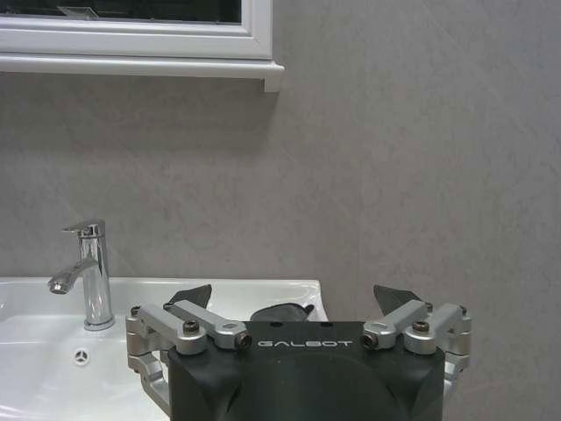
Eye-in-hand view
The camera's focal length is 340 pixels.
Q: Using depth, how far is the spot at pixel 322,79 from the spot at pixel 135,386 in cm? Number only.
A: 62.8
Q: camera to the spot at pixel 24,52 distance pls
(in cm) Number only.
A: 51.8
Q: is the spot at pixel 135,386 more distant from the lens than the spot at pixel 145,290
A: Nope
Q: From where this photo was taken, how far away is the spot at pixel 383,168 in cm? Number only.
A: 67.0
Q: Guess how far the spot at pixel 51,182 is from the lens. (in cm) Number only.
A: 64.5
